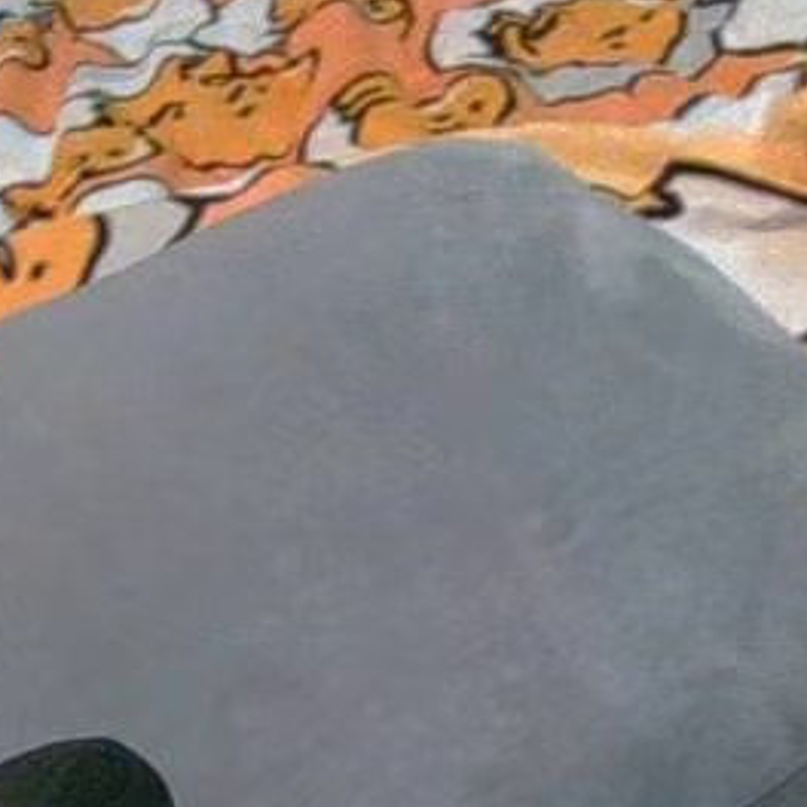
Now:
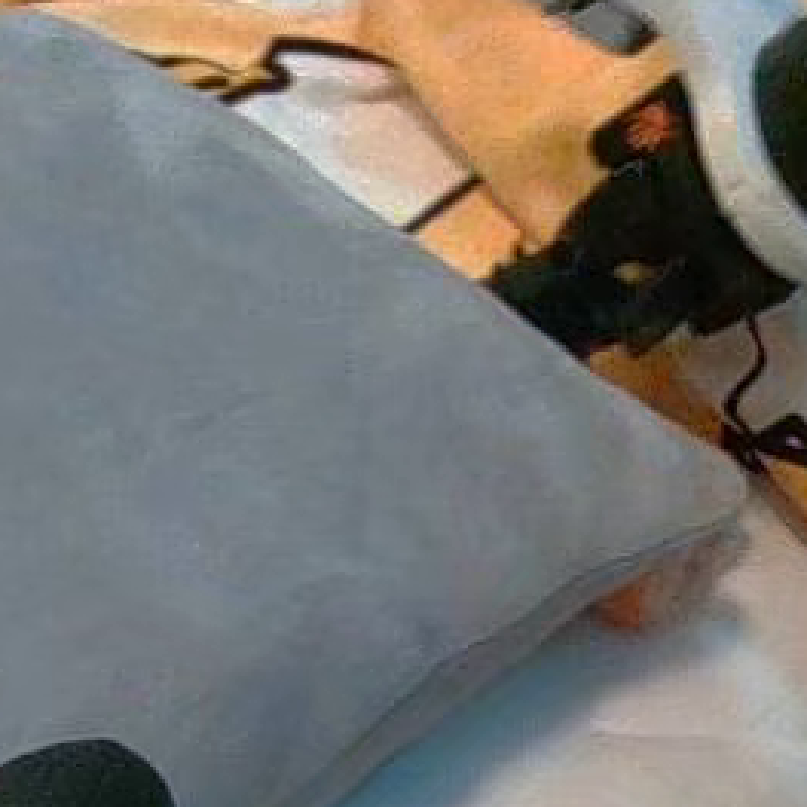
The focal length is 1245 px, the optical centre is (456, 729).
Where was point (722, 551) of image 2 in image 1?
out of view
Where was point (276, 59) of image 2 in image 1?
[668, 187]
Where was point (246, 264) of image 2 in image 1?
[674, 375]
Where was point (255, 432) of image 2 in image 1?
[670, 528]
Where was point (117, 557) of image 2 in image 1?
[539, 626]
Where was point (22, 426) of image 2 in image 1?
[469, 499]
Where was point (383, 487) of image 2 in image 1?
[781, 593]
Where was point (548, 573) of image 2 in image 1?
out of view
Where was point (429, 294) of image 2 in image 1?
out of view
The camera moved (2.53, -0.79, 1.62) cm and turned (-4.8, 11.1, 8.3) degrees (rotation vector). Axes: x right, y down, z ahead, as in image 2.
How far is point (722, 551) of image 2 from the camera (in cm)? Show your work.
Same point in image 1: out of view, so can't triangulate
Estimated depth ≈ 37.1 cm
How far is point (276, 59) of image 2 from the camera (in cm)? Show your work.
Same point in image 1: (668, 187)
Lens distortion: too large to triangulate
Estimated depth ≈ 43.2 cm
